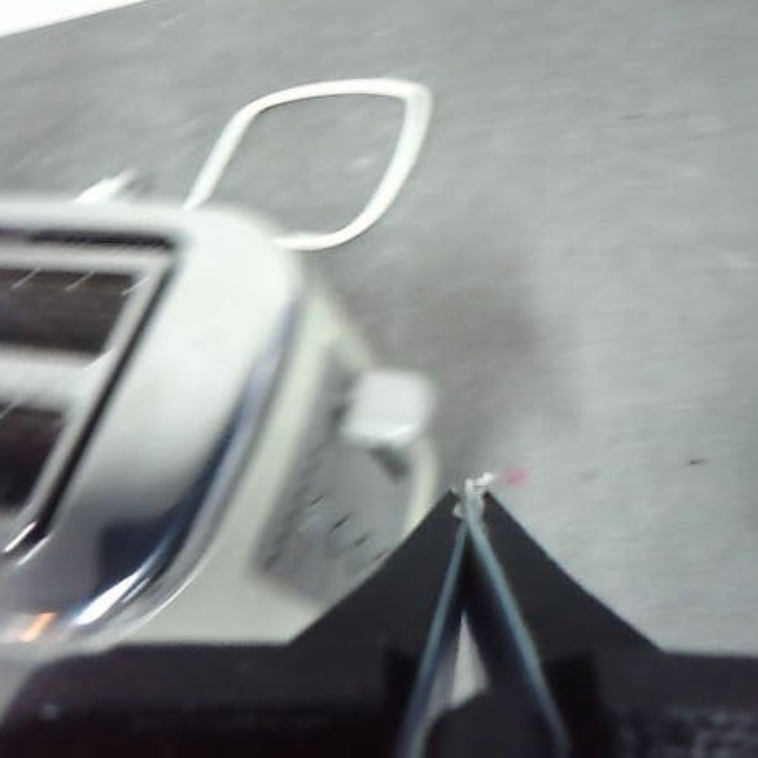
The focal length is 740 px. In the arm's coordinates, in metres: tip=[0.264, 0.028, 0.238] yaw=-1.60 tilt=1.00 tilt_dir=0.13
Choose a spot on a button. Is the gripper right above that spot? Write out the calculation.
Button: at (388, 409)
Spot straight below the gripper: (597, 721)
Gap right in the picture ≈ -0.053 m
Gap up in the picture ≈ 0.078 m
Picture right, in the arm's axes = (cos(yaw), sin(yaw)) = (cos(-1.60), sin(-1.60)) = (-0.029, -1.000)
Picture up, in the arm's axes = (-sin(yaw), cos(yaw)) = (1.000, -0.029)
Move = gap right × picture right + gap up × picture up = -0.053 × (-0.029, -1.000) + 0.078 × (1.000, -0.029) = (0.080, 0.051) m
Goal = tip + move = (0.264, 0.028) + (0.080, 0.051) = (0.344, 0.079) m
Length of the move = √(0.080² + 0.051²) = 0.095 m
Lined up (within 0.02 m)? 0.095 ≥ 0.02, so no
